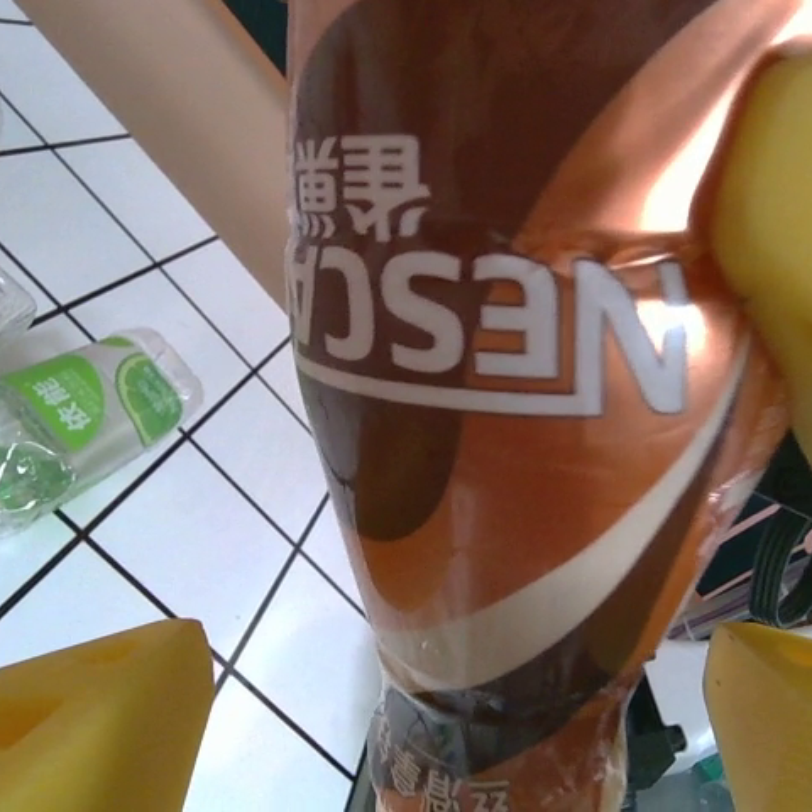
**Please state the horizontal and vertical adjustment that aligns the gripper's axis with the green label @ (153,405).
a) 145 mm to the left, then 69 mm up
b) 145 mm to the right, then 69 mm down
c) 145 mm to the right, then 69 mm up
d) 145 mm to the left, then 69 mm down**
d) 145 mm to the left, then 69 mm down

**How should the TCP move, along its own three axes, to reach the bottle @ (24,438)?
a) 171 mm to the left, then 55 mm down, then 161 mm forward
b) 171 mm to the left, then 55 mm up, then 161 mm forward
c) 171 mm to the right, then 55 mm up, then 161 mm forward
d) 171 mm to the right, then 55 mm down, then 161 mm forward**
a) 171 mm to the left, then 55 mm down, then 161 mm forward

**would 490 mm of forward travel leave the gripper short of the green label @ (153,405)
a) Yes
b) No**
b) No

